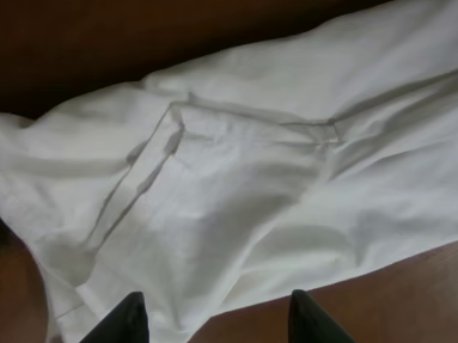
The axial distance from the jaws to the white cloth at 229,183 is 6.3 inches.
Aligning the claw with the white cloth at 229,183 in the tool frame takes 0.2 inches right and 1.9 inches down.
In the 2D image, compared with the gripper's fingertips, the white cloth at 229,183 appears higher.
